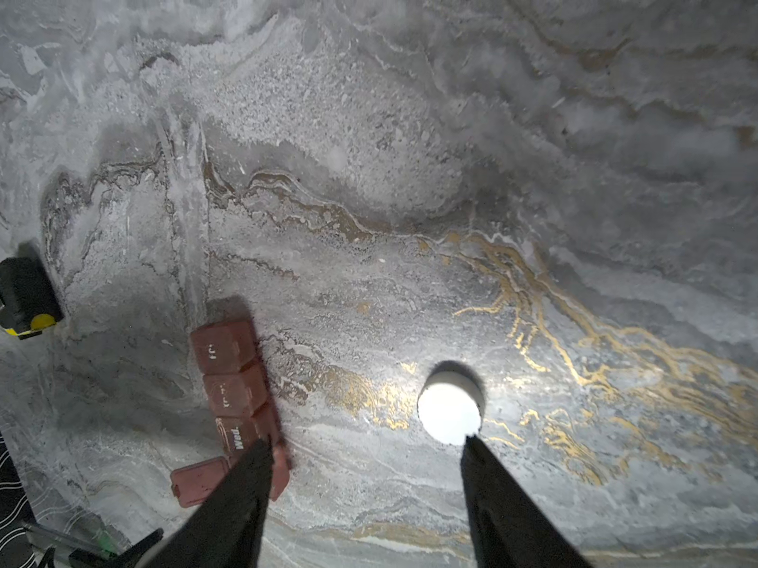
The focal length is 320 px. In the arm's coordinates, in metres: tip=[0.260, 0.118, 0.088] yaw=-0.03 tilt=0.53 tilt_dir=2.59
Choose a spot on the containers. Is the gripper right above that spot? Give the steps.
Containers: pixel (230, 379)
Spot straight below the gripper: (433, 349)
Offset right in the picture ~ -0.122 m
Offset up in the picture ~ -0.034 m
Picture right, in the arm's axes = (cos(yaw), sin(yaw)) = (cos(-0.03), sin(-0.03)) = (1.000, -0.030)
Picture up, in the arm's axes = (-sin(yaw), cos(yaw)) = (0.030, 1.000)
Move = offset right * picture right + offset up * picture up = -0.122 * (1.000, -0.030) + (-0.034) * (0.030, 1.000) = (-0.123, -0.030) m
Target = tip + move = (0.260, 0.118) + (-0.123, -0.030) = (0.137, 0.088) m
Length of the move = sqrt((-0.123)**2 + (-0.030)**2) = 0.127 m
Lined up (within 0.02 m)? 0.127 >= 0.02, so no
